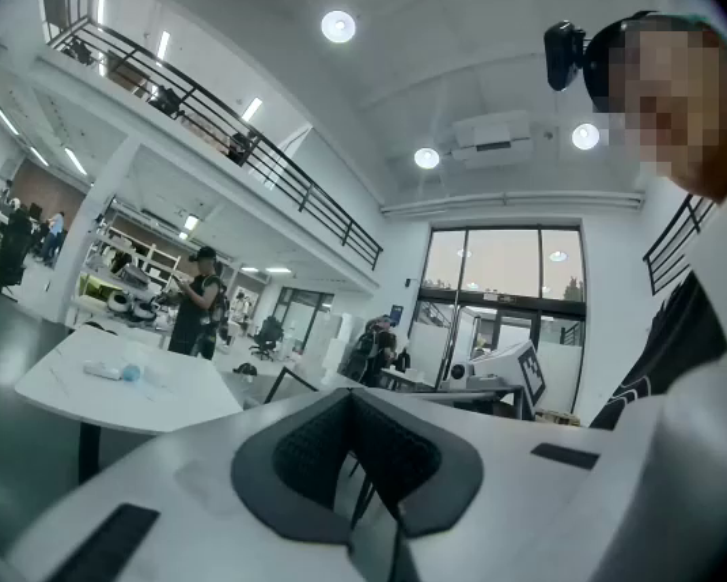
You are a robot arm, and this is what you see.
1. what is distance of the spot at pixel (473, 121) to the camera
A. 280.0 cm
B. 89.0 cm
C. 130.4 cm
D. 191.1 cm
A. 280.0 cm
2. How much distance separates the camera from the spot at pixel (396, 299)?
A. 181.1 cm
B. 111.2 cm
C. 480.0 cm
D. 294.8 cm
C. 480.0 cm
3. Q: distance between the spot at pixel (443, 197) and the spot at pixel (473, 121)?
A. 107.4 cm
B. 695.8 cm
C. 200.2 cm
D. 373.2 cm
C. 200.2 cm
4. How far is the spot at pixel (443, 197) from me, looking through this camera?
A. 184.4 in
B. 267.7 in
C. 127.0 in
A. 184.4 in
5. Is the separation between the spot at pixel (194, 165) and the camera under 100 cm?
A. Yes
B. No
B. No
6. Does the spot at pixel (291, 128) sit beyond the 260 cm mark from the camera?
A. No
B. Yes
B. Yes
